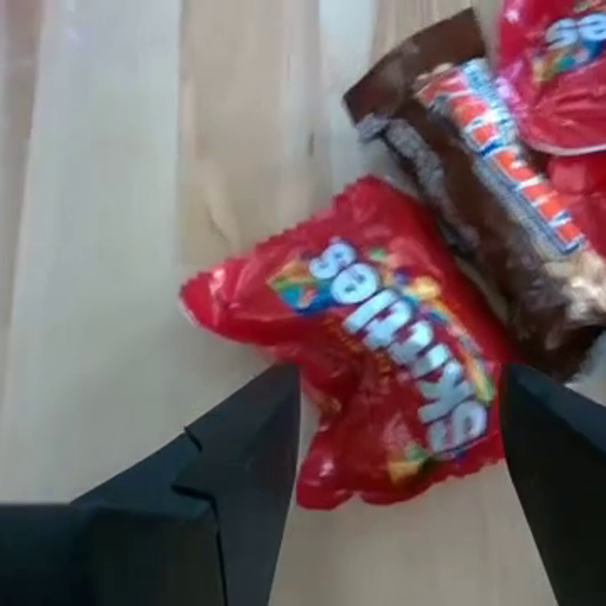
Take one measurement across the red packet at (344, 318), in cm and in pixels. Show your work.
Real span ≈ 6.6 cm
Endpoints: (292, 229), (439, 481)
Apparent span = √((439 − 292)² + (481 − 229)²) = 292 px
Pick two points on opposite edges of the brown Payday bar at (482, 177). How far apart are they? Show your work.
Real span ≈ 8.7 cm
Endpoints: (400, 46), (590, 350)
Apparent span = √((590 − 400)² + (350 − 46)²) = 358 px
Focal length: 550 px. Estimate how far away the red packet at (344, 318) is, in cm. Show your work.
Depth = focal length × real span ÷ apparent span = 550 × 6.6 ÷ 292 = 12.4 cm
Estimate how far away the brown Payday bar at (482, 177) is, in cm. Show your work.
Depth = focal length × real span ÷ apparent span = 550 × 8.7 ÷ 358 = 13.4 cm
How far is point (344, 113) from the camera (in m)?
0.156
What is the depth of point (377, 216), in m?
0.131
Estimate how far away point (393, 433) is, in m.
0.113
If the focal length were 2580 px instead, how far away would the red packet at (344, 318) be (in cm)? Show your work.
Depth = focal length × real span ÷ apparent span = 2580 × 6.6 ÷ 292 = 58.3 cm
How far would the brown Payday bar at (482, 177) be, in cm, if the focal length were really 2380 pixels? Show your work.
Depth = focal length × real span ÷ apparent span = 2380 × 8.7 ÷ 358 = 57.8 cm
